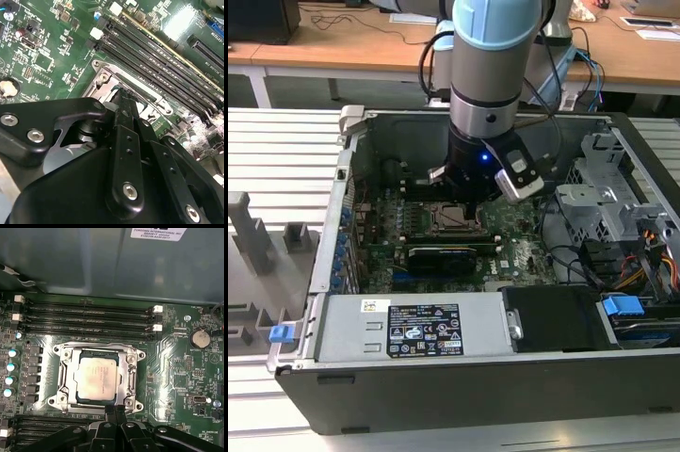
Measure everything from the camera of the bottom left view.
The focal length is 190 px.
Q: Is the separation between the silvery cpu cover located at <63, 373> and the camera under 300 millimetres? Answer yes or no.
A: Yes
Q: How much deeper does the spot at pixel <1, 362> sit in the image than the spot at pixel <108, 408>? Roughly is fine. Say it as you would aloud.
A: Forty-four millimetres
Q: am i right that the spot at pixel <90, 421> is further from camera than the spot at pixel <109, 424>
Answer yes or no.
A: Yes
Q: I want to know how far the spot at pixel <207, 397> is from the camera. Roughly is fine. Say it as you would aloud.
A: Two hundred eight millimetres
Q: Relative to the camera, is the spot at pixel <81, 433> nearer than the spot at pixel <1, 374>? Answer yes or no.
A: Yes
Q: how far is the silvery cpu cover located at <63, 373> from the spot at pixel <90, 421> in real life
Roughly is fine. Say it as you would aloud.
A: Fifty-nine millimetres
Q: Estimate how far the spot at pixel <1, 362> lies from the spot at pixel <81, 433> in the physical scene. Roughly is fine. Say it as you would aloud.
A: One hundred forty millimetres
